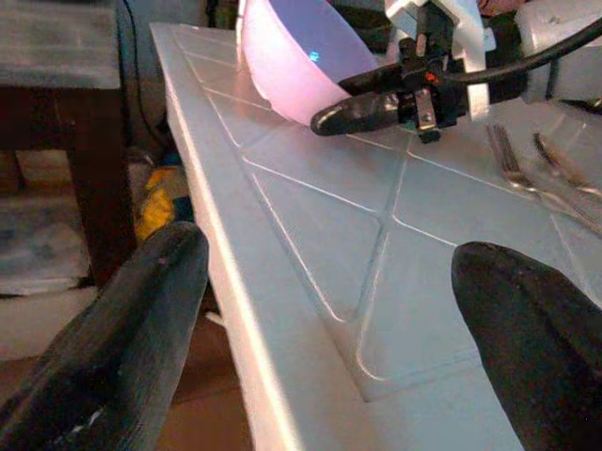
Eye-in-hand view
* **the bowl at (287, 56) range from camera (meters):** 0.25
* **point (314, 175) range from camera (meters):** 0.24
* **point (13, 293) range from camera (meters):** 0.70
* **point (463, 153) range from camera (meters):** 0.31
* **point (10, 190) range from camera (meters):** 0.85
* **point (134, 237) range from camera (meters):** 0.51
